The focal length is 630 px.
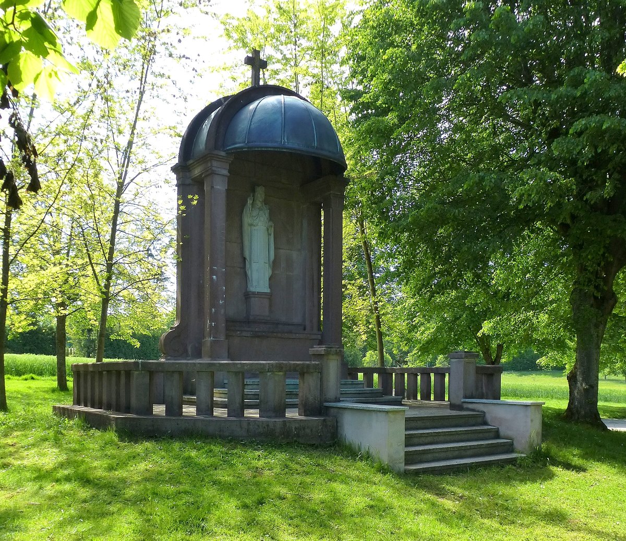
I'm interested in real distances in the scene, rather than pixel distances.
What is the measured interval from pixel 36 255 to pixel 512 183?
11.3 meters

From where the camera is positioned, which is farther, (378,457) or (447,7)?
(447,7)

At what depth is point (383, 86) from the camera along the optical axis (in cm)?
1540

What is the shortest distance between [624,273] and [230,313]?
36.5 ft

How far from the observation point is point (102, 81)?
15070 millimetres

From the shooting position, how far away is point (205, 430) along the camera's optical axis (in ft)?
28.0

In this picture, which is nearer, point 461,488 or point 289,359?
point 461,488

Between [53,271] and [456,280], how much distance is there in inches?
384

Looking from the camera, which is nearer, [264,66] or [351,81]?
[264,66]

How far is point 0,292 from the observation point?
46.3ft

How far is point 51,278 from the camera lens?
50.0ft

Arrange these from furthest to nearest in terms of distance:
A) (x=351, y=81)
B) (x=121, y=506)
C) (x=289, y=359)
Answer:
(x=351, y=81), (x=289, y=359), (x=121, y=506)

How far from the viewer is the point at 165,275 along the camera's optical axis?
1873cm

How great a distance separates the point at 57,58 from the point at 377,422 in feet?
21.5

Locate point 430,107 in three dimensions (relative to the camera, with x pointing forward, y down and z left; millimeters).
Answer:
(14641, -3798, -2750)

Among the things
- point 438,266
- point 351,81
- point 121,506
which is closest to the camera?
point 121,506

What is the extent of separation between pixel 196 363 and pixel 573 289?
970 cm

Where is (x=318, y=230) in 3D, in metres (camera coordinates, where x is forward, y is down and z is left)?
(14.48, -0.92, -0.14)

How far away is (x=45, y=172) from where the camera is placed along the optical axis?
47.5ft

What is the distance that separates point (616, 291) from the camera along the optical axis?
1728cm

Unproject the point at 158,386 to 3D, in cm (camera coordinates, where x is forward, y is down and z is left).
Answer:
(1164, 215, 287)

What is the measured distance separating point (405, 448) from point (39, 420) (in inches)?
247

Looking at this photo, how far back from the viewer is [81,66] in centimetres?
1445
